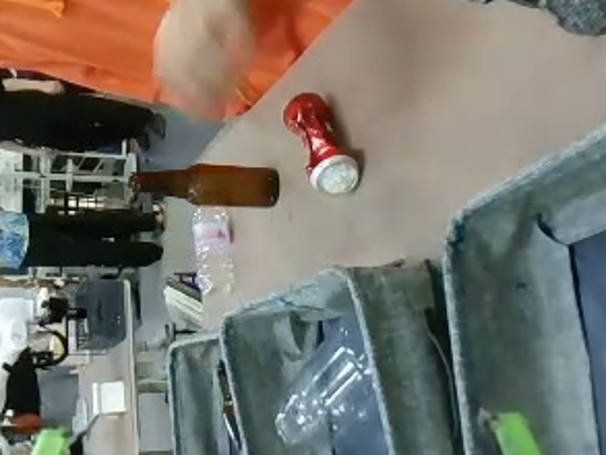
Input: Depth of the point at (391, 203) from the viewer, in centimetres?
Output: About 71.2 centimetres from the camera.
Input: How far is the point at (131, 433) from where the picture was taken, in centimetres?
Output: Maybe 229.3 centimetres.
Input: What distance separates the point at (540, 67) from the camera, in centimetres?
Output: 52.9 centimetres, roughly.
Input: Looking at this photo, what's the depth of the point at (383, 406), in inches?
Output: Roughly 21.3 inches.
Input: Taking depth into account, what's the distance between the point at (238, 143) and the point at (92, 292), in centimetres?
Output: Around 169.0 centimetres, point to point.
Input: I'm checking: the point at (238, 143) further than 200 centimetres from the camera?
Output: no
